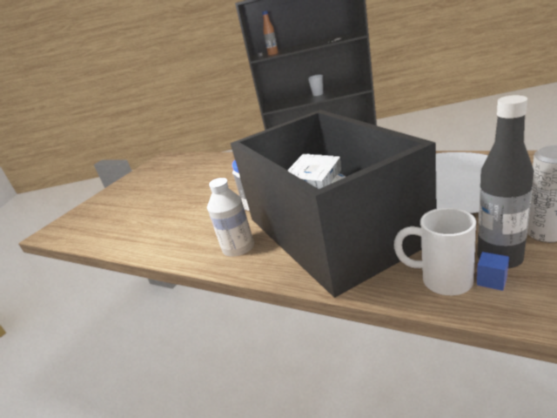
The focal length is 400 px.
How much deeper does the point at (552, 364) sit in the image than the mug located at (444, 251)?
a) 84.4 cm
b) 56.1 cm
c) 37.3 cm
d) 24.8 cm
a
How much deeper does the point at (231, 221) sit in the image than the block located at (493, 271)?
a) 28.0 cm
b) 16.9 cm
b
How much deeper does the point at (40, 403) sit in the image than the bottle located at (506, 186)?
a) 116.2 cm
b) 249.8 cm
a
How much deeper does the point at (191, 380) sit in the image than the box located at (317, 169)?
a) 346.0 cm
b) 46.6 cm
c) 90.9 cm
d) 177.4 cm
c
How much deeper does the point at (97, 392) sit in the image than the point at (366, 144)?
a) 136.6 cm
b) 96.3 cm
b
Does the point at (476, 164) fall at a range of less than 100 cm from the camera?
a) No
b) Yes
b
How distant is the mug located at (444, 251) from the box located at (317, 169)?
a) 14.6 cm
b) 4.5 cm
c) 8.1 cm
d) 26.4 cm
d
